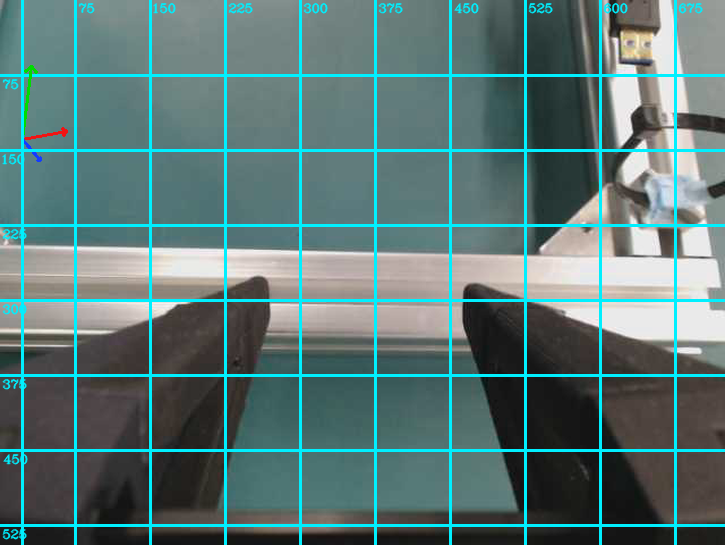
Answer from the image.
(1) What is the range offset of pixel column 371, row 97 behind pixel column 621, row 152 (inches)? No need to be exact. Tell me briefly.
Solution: Estimated 3in.
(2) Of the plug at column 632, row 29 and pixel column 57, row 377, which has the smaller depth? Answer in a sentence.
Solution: Pixel column 57, row 377 sits closer.
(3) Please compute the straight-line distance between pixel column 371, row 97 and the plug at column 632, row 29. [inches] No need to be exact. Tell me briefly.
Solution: About 4in apart.
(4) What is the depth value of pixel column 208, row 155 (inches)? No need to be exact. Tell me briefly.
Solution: Depth: 11in.
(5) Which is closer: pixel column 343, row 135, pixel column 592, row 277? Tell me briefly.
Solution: Going with pixel column 592, row 277.
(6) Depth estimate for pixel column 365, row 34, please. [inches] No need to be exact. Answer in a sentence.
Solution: I'd estimate 12in.
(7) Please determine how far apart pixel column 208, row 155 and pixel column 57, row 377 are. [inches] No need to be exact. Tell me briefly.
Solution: Somewhere around 8in.
